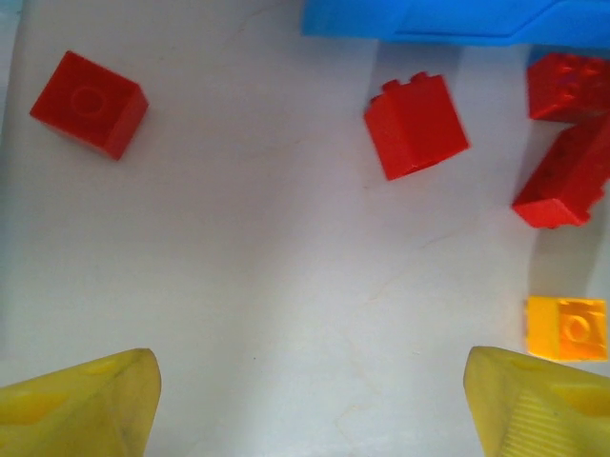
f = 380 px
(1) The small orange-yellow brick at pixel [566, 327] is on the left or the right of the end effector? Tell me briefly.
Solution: right
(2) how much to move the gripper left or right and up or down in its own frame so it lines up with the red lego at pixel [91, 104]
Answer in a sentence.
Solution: It's 9.0 cm left and 5.2 cm up.
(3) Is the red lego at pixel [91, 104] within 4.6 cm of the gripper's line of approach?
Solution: no
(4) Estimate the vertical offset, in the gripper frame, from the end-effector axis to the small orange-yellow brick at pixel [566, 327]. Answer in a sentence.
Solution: You'd move 5.6 cm down.
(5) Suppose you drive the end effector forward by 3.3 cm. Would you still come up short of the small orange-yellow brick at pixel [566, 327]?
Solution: yes
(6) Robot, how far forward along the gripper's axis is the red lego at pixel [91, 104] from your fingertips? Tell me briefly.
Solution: The red lego at pixel [91, 104]: 9.0 cm.
